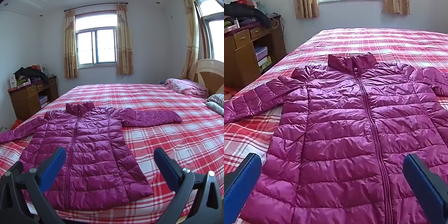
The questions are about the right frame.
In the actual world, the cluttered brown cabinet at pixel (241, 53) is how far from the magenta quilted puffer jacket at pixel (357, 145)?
185.0 cm
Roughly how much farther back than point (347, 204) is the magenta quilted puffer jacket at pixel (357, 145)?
8.8 cm
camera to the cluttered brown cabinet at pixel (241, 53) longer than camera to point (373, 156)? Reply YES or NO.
YES
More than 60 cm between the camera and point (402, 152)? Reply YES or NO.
NO
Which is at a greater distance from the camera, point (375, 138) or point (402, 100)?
point (402, 100)
